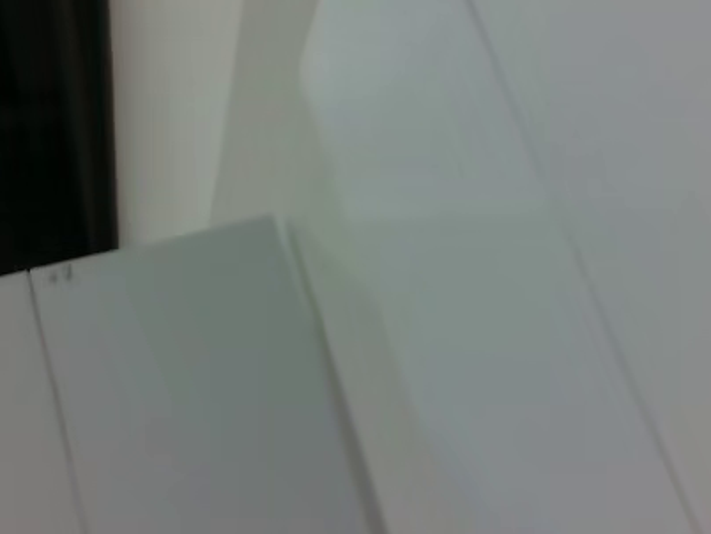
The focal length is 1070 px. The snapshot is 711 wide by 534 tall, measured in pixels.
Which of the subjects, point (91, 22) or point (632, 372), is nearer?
point (632, 372)

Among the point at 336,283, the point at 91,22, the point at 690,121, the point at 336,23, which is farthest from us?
the point at 91,22

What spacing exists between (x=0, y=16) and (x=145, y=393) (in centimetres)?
244.4

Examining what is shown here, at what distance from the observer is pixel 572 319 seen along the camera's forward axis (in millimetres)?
698

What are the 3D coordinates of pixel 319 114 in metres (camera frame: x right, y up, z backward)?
(-0.038, 0.161, -1.122)

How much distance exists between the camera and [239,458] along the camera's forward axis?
137.3cm

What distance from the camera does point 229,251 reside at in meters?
1.49

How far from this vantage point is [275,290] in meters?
1.47

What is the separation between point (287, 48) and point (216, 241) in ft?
1.30

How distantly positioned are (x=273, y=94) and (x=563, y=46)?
2.266ft

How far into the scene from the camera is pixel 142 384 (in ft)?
4.62

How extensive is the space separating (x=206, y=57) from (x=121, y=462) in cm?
60.8

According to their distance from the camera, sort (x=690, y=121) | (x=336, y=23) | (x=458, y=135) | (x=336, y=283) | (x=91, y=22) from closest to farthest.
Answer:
(x=690, y=121)
(x=458, y=135)
(x=336, y=23)
(x=336, y=283)
(x=91, y=22)

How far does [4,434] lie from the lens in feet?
4.51

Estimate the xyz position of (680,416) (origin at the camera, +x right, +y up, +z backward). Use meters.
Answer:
(0.182, -0.084, -0.607)

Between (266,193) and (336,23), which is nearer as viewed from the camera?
(336,23)

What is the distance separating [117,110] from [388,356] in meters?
1.77

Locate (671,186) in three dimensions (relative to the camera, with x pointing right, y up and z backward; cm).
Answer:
(16.5, 4.2, -56.6)

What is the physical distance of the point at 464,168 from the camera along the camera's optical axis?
0.80 meters

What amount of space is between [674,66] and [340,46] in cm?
50.7

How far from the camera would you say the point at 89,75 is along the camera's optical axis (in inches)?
117.52

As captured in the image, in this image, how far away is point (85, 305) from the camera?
145.3 cm

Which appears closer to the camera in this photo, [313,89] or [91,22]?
[313,89]
